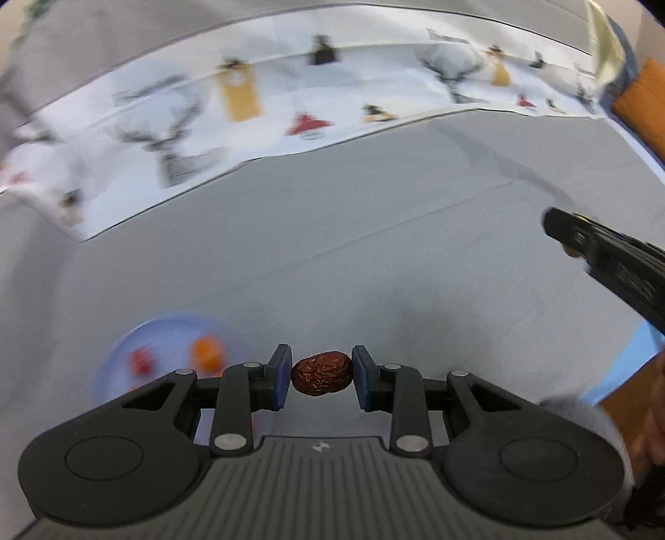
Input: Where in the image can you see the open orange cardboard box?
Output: not visible
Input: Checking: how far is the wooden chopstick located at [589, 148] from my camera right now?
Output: wooden chopstick not visible
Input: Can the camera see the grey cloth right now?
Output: yes
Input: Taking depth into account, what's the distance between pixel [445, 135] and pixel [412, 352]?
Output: approx. 414 mm
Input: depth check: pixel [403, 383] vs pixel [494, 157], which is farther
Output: pixel [494, 157]
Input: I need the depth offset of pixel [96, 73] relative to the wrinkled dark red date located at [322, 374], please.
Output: approx. 215 mm
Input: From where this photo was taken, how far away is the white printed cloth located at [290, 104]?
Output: approx. 520 mm
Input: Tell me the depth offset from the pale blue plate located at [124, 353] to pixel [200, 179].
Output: approx. 178 mm
